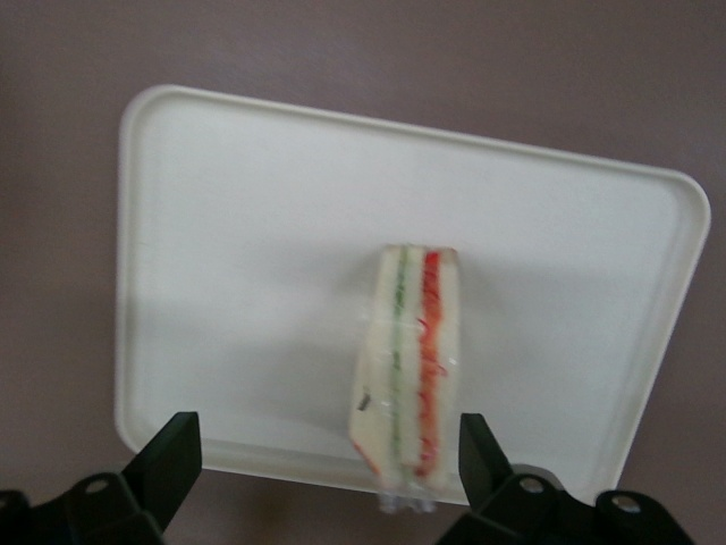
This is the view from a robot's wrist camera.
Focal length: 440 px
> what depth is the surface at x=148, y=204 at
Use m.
Estimated at 0.291 m.
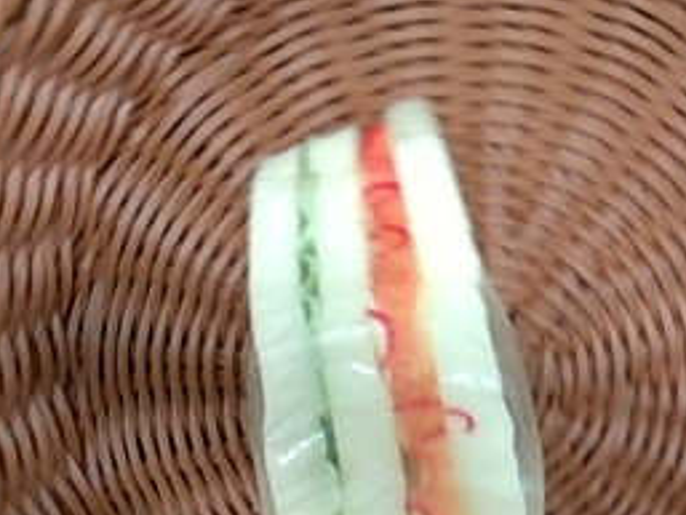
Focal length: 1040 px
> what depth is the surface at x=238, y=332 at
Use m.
Estimated at 0.285 m.
